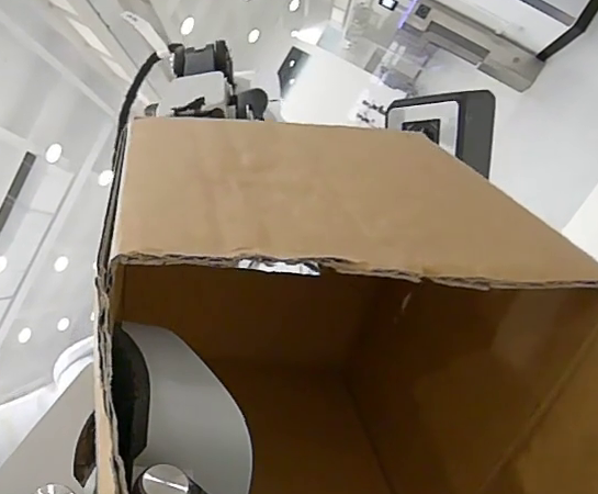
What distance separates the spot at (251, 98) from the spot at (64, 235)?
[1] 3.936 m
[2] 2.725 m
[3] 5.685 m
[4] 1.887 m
[3] 5.685 m
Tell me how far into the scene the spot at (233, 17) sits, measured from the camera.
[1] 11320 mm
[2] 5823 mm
[2] 5823 mm
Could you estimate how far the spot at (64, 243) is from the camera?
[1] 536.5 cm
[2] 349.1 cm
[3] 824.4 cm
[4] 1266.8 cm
[1] 536.5 cm
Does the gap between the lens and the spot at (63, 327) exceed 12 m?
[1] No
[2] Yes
[1] No
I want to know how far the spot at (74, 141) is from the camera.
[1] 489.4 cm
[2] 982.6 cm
[1] 489.4 cm
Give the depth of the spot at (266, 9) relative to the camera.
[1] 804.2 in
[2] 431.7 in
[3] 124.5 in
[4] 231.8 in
[4] 231.8 in
